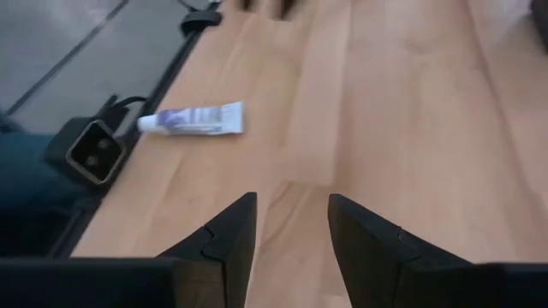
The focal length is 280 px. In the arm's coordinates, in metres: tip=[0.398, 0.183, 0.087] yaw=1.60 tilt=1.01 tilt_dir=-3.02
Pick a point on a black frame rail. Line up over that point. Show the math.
Black frame rail: pixel (163, 86)
Spot straight below the gripper: (311, 271)
Error right in the image: about -0.156 m
Error up in the image: about 0.213 m
Image right, in the arm's axes = (cos(yaw), sin(yaw)) = (cos(1.60), sin(1.60)) = (-0.029, 1.000)
Image up, in the arm's axes = (-sin(yaw), cos(yaw)) = (-1.000, -0.029)
Move = error right * image right + error up * image up = -0.156 * (-0.029, 1.000) + 0.213 * (-1.000, -0.029) = (-0.208, -0.162) m
Target = tip + move = (0.398, 0.183) + (-0.208, -0.162) = (0.190, 0.021) m
Length of the move = sqrt((-0.208)^2 + (-0.162)^2) = 0.264 m
Lined up to begin with (within 0.02 m)? 0.264 >= 0.02, so no
